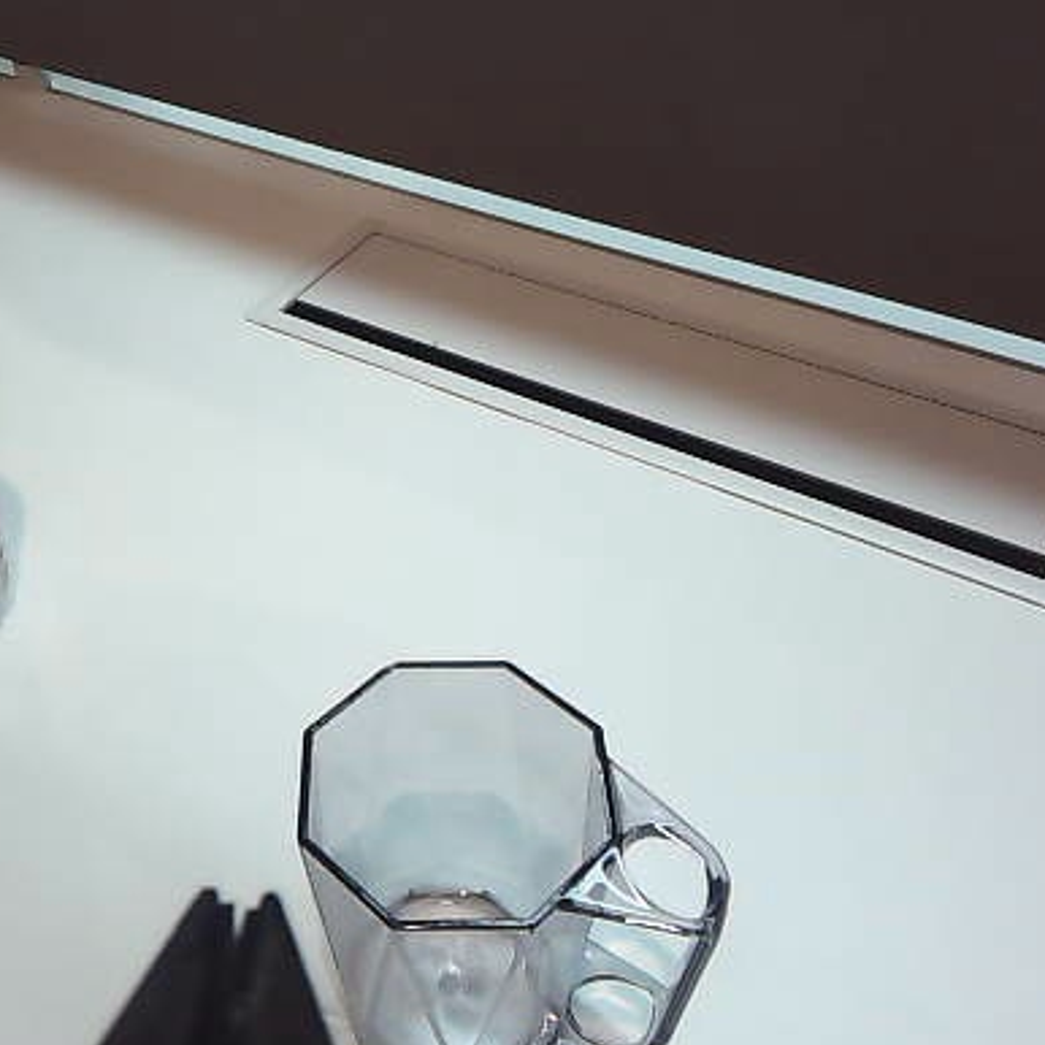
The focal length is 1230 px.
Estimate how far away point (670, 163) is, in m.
0.624
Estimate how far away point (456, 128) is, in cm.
68.5
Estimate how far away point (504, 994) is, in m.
0.306
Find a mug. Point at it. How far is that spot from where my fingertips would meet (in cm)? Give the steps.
Where the fingertips would meet: pixel (244, 946), depth ≈ 9.6 cm
Mug: pixel (485, 829), depth ≈ 36.0 cm
Forward = object depth − fingertip depth = 36.0 − 9.6 = 26.4 cm
Right of the fingertips ≈ 4.6 cm
Down from the fingertips ≈ 6.9 cm
Distance = √(forward² + right² + down²) = √(26.4² + 4.6² + 6.9²) = 27.7 cm
